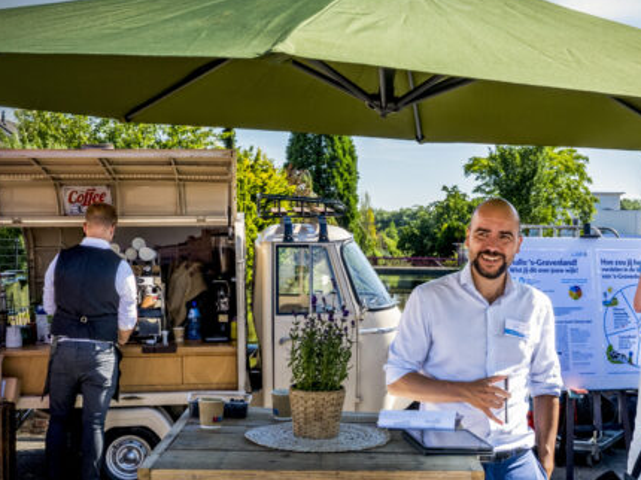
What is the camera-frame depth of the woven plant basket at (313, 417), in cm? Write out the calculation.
Opposite edges: (290, 412), (342, 412)
Real span parallel to the image plane ≈ 17.5 cm
Span in the image = 342 - 290 = 52 px
Focal length ≈ 890 px
Distance = focal length × real span / span in the image = 890 × 17.5 / 52 = 299.5 cm
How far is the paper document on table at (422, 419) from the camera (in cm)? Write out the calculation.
Opposite edges: (377, 419), (458, 419)
Real span parallel to the image plane ≈ 27.6 cm
Span in the image = 458 - 377 = 81 px
Distance = focal length × real span / span in the image = 890 × 27.6 / 81 = 303.3 cm
